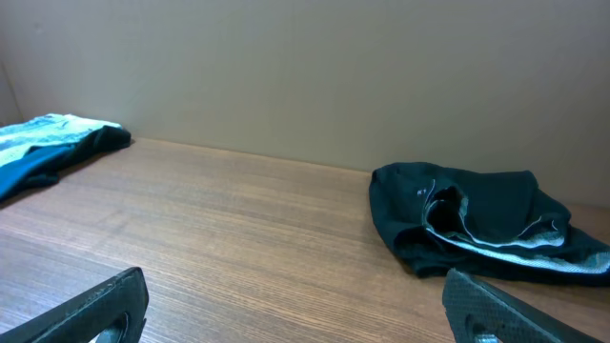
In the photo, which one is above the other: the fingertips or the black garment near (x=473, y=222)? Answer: the black garment near (x=473, y=222)
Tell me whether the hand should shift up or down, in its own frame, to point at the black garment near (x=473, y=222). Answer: down
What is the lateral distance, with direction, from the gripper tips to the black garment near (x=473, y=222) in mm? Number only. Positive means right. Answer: +228
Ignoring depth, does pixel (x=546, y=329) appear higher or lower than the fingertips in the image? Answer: lower
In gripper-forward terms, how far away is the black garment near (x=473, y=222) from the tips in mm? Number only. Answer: 277
